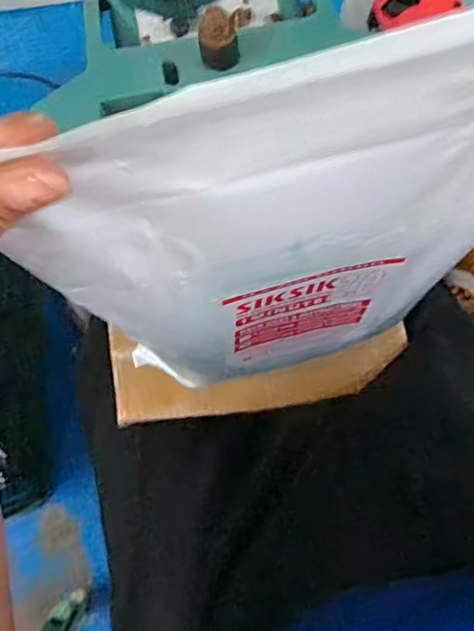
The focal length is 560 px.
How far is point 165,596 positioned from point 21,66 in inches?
45.42

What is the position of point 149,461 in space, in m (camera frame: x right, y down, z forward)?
(-0.079, 0.120, 0.566)

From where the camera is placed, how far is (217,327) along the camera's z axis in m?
0.311

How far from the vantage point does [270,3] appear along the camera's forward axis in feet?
1.504

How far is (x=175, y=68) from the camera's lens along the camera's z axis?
0.415m

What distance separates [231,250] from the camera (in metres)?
0.231

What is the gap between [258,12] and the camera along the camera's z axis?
1.505ft

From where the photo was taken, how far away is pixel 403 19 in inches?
24.88

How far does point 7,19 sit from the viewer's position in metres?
1.224

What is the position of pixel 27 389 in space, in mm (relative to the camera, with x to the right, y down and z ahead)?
(-361, 106, 1037)

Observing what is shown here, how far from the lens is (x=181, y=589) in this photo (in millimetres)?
501

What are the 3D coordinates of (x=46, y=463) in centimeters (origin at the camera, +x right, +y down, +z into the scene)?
(-32.9, 23.0, 107.7)

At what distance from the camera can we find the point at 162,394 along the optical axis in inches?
21.66
